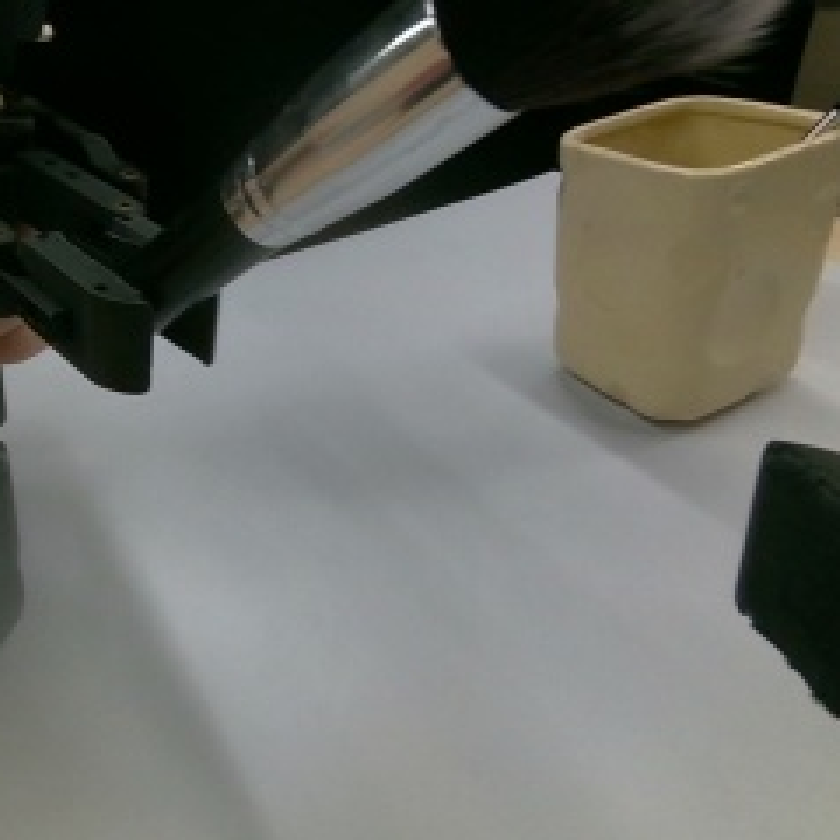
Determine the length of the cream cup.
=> 13.7 centimetres.
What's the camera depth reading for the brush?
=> 10.2 centimetres.
